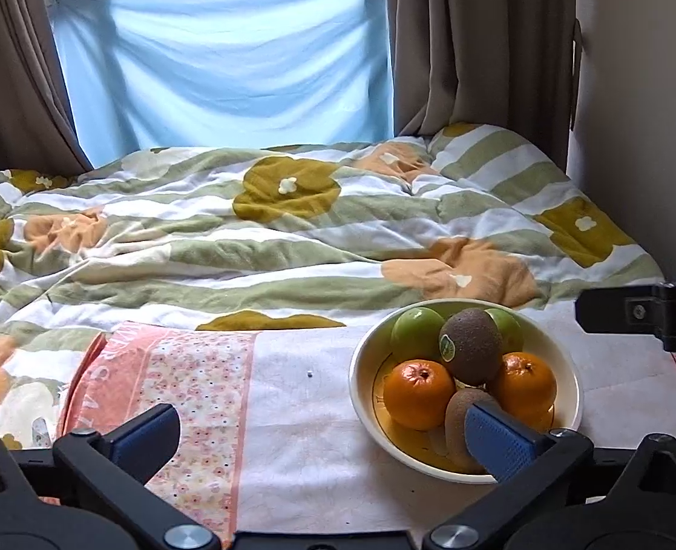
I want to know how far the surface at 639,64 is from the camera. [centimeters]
93.2
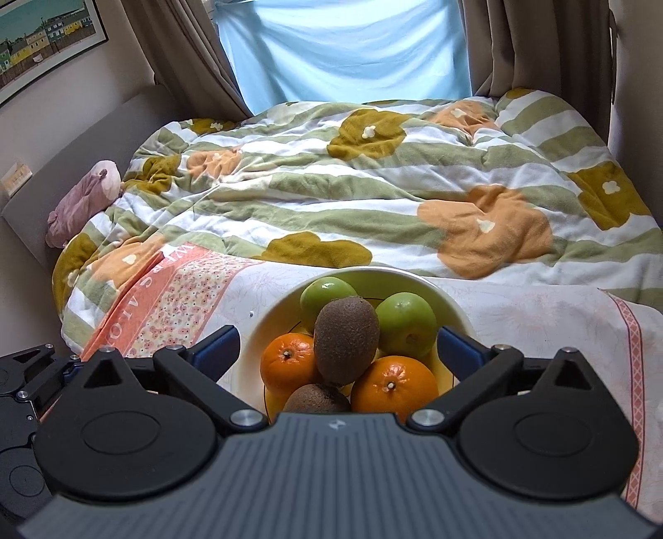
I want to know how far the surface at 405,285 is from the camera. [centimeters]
27.1
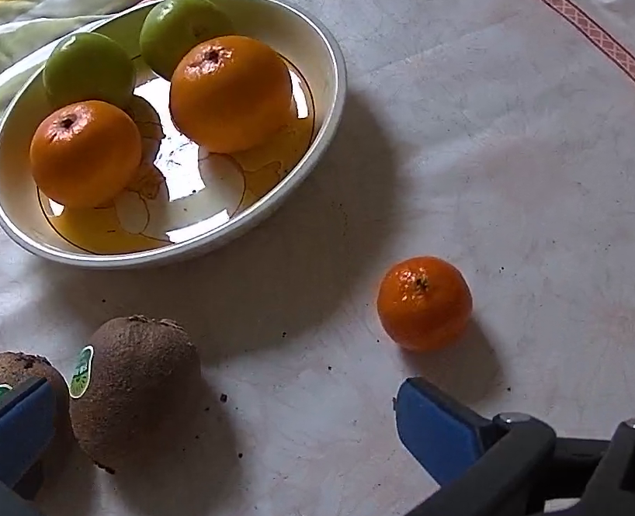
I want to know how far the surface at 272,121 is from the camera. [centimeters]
27.2
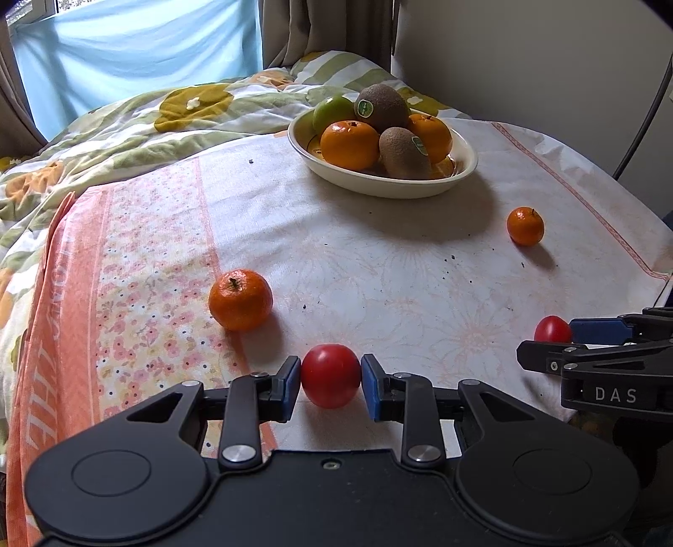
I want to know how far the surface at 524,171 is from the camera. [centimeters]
34.7
